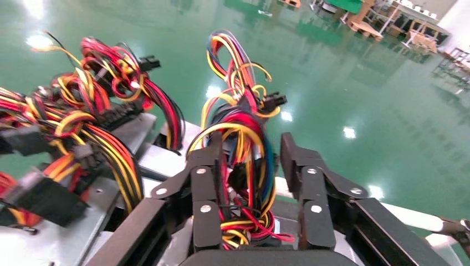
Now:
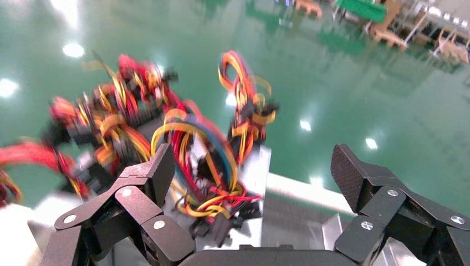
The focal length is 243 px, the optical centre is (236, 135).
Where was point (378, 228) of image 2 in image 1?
on the gripper
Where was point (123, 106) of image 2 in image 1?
[89, 100]
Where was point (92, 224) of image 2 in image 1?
on the gripper
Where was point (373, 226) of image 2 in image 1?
on the gripper
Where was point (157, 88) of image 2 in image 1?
[134, 79]
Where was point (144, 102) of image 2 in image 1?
[118, 97]
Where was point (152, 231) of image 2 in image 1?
on the gripper
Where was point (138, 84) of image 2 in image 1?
[109, 73]
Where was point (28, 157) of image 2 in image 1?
out of view
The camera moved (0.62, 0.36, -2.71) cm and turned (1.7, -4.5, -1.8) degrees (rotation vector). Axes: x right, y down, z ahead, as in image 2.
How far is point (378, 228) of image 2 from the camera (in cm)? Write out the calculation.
Same point in image 1: it moves with the camera, so can't triangulate
Depth by eye ~ 7.8 cm
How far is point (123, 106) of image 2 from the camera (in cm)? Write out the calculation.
Same point in image 1: (89, 100)
Lens distortion: small
Corrected for the turn = (89, 100) rotated by (-1.7, 4.5, 1.8) degrees = (115, 105)
Parallax in x = 115 - 123 = -8 px, too small to triangulate
Depth by eye ~ 29.3 cm
